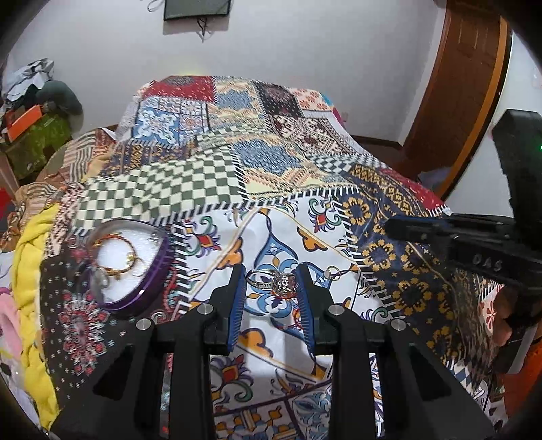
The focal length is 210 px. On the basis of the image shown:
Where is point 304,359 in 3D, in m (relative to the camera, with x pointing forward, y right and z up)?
(0.147, 0.027, -0.120)

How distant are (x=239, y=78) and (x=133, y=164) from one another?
20.81 inches

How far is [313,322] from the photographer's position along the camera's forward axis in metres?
0.074

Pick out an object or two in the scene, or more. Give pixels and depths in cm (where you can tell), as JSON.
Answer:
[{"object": "patterned bedspread", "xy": [217, 190], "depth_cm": 24.1}, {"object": "yellow cloth", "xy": [30, 257]}, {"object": "purple round tin", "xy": [154, 271], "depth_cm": 16.2}, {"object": "wooden door", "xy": [464, 78]}, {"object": "silver bracelet", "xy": [274, 281]}]

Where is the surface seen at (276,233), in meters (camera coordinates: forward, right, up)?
(0.222, 0.005, -0.017)

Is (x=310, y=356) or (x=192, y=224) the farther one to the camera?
(x=192, y=224)

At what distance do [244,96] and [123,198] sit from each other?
1.750ft

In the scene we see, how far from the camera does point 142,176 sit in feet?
0.852

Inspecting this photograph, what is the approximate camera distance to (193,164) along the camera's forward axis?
0.270m

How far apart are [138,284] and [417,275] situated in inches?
10.78

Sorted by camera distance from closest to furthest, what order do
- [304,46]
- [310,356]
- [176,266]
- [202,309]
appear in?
1. [202,309]
2. [310,356]
3. [176,266]
4. [304,46]

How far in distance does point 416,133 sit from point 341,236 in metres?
2.131

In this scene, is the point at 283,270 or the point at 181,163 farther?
the point at 181,163

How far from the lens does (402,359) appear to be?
0.046 meters

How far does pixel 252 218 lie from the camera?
221 mm

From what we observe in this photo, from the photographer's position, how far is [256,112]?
0.567 metres

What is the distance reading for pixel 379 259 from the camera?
22.2 cm

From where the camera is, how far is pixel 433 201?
10.82 inches
